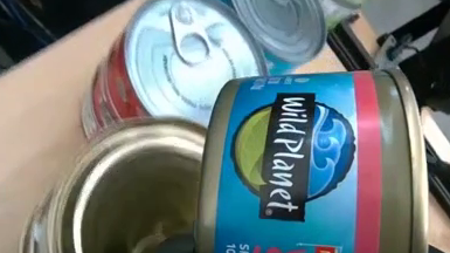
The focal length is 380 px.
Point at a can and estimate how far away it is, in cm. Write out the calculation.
Pixel: (312, 221)
Edge pixels: (196, 223), (426, 223)
Apparent size = 426 − 196 = 230 px
Physical size ≈ 4.5 cm
Depth = focal length × physical size / apparent size = 380 × 4.5 / 230 = 7.4 cm
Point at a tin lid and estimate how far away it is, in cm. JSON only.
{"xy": [191, 45], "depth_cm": 20.7}
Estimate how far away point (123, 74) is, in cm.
18.8
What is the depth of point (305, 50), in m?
0.262
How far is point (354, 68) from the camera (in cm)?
73.9
